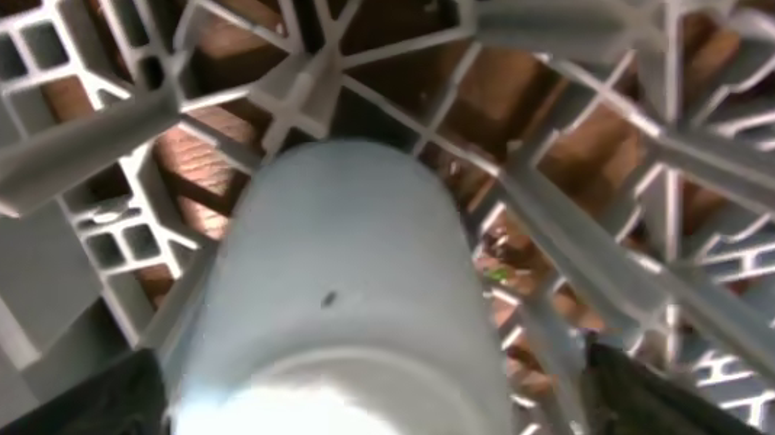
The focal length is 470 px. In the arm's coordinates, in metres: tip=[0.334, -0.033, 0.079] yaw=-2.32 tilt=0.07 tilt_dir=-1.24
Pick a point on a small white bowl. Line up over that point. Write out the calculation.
Small white bowl: pixel (340, 290)
Where the gripper would land: (356, 236)
Offset right in the picture ≈ -0.004 m
Offset up in the picture ≈ 0.026 m (as if seen from straight overhead; perspective puts the point's pixel below the landing spot)
Picture right, in the arm's axes = (cos(yaw), sin(yaw)) = (cos(-2.32), sin(-2.32)) = (-0.681, -0.732)
Picture up, in the arm's axes = (-sin(yaw), cos(yaw)) = (0.732, -0.681)
Move = offset right × picture right + offset up × picture up = -0.004 × (-0.681, -0.732) + 0.026 × (0.732, -0.681) = (0.022, -0.015) m
Target = tip + move = (0.334, -0.033) + (0.022, -0.015) = (0.356, -0.048) m
Length of the move = √(0.022² + (-0.015)²) = 0.027 m
Lined up to begin with (within 0.02 m)? 0.027 ≥ 0.02, so no
